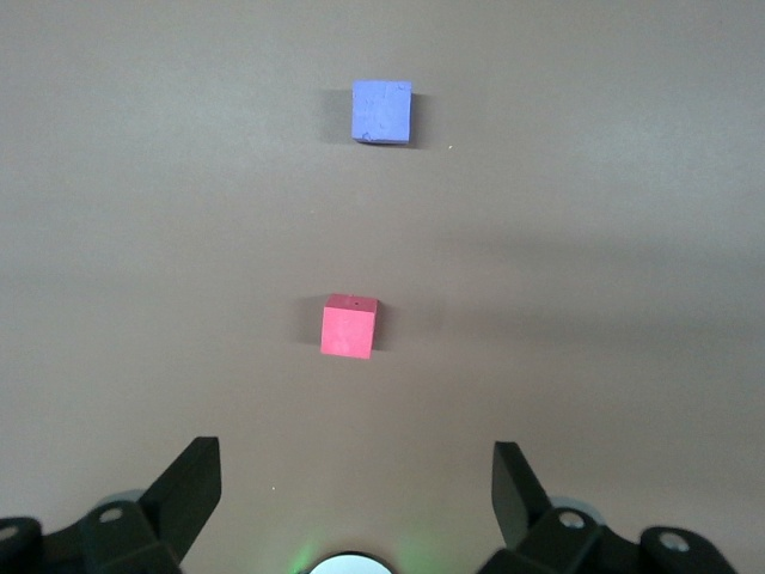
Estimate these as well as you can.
Prompt: How far forward along the tool axis does the pink cube at (349, 316) sit relative to the gripper's fingertips? Tell me briefly.
Response: 38.1 centimetres forward.

Prompt: Where's the pink cube at (349, 316) relative to the claw, left or right? Tell me briefly.
Response: Easy: left.

Prompt: how should u move the fingers to reach the purple-blue cube at (380, 102) (side, height, depth)
Answer in a sentence.
Response: The fingertips need to go 0.4 centimetres right, 23.1 centimetres up and 33.9 centimetres forward.

